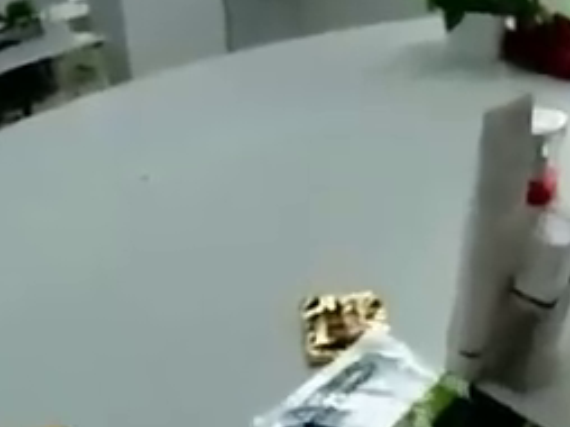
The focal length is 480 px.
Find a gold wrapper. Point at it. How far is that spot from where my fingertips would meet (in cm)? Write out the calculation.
Where the fingertips would meet: pixel (323, 417), depth ≈ 12.4 cm
Gold wrapper: pixel (335, 318), depth ≈ 35.4 cm
Forward = object depth - fingertip depth = 35.4 - 12.4 = 23.0 cm
Right of the fingertips ≈ 0.5 cm
Down from the fingertips ≈ 1.3 cm
Total distance = √(forward² + right² + down²) = √(23.0² + 0.5² + 1.3²) = 23.0 cm
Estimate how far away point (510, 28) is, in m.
1.046
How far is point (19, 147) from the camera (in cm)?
73.8
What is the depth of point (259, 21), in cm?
316.5
